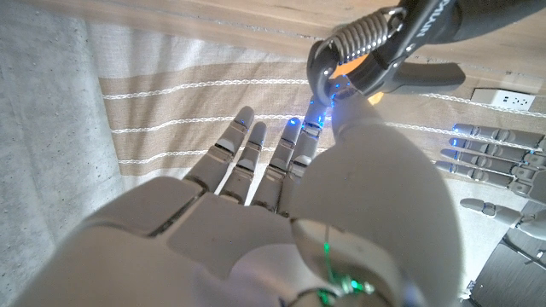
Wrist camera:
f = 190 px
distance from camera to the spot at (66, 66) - 542mm.
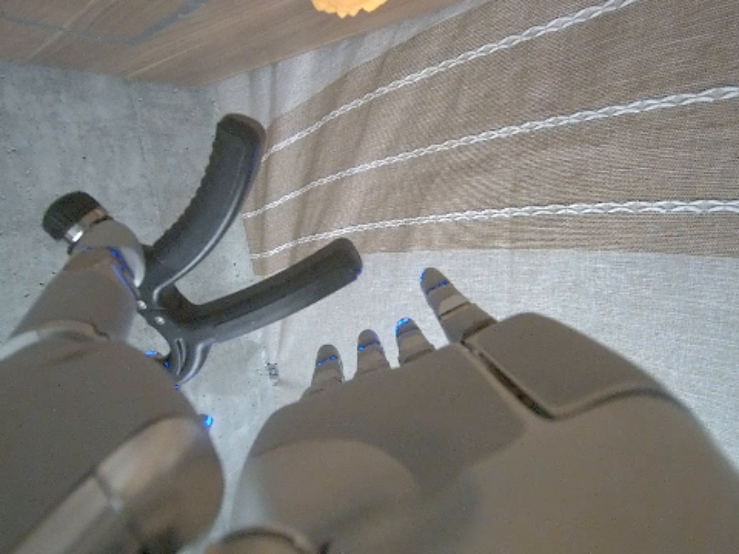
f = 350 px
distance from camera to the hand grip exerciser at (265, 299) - 171mm.
